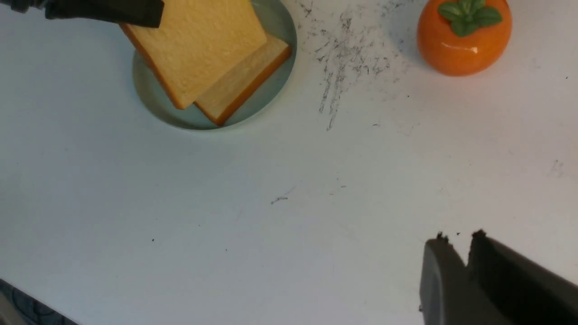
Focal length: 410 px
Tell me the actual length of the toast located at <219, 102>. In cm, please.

~11.2 cm.

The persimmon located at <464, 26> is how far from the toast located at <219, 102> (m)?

~0.243 m.

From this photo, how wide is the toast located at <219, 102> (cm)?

~3.2 cm.

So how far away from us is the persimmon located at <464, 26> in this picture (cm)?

~36.5 cm.

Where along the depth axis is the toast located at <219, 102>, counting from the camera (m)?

~0.423 m.

